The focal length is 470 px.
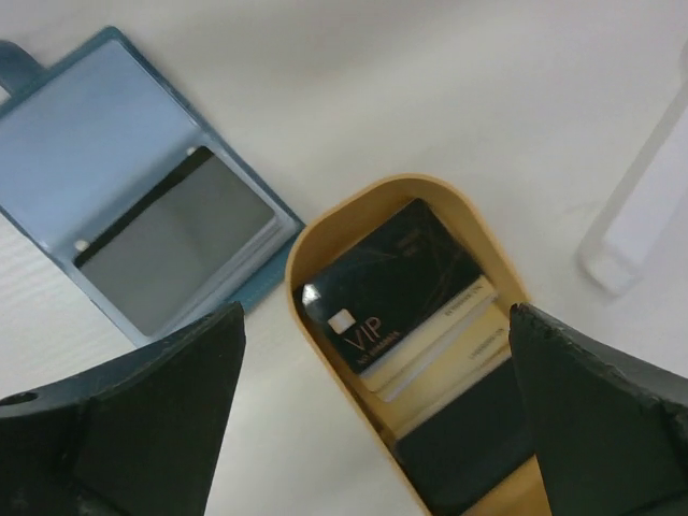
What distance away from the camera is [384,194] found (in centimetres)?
23.2

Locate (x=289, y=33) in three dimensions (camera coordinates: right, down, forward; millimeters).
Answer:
(-30, -128, 268)

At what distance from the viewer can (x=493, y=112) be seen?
0.278m

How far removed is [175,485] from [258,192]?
16.3 cm

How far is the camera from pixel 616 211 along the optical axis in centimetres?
26.0

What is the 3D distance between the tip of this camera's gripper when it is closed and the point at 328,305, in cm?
8.9

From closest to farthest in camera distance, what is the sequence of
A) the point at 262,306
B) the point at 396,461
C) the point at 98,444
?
the point at 98,444 → the point at 396,461 → the point at 262,306

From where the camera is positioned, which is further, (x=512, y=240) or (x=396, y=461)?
(x=512, y=240)

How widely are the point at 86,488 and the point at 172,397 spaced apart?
2.9 cm

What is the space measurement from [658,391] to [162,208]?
8.65 inches

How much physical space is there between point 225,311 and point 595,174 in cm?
25.1

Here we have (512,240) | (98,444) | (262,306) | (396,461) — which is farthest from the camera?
(512,240)

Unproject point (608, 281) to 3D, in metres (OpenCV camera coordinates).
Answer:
(0.147, 0.013, 0.245)

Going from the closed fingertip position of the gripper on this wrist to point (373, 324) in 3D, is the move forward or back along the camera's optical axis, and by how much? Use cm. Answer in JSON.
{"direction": "forward", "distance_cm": 8.7}

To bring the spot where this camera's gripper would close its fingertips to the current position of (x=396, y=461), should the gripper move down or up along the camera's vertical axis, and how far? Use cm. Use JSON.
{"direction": "down", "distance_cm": 8.4}

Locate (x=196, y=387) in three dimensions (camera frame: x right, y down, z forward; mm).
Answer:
(-35, 31, 112)

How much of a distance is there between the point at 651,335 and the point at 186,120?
302mm

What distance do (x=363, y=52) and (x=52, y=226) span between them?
0.189 meters

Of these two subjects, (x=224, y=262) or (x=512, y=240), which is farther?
(x=512, y=240)

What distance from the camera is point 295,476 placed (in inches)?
9.55

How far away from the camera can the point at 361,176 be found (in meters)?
0.264

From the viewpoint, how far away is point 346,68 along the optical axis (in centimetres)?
27.0

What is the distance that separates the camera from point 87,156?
23.9 cm

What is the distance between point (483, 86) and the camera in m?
0.279

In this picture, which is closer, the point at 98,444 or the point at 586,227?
the point at 98,444

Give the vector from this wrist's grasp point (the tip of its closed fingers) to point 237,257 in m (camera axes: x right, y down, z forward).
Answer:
(-0.063, -0.018, 0.089)

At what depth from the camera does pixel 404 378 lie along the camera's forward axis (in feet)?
0.777
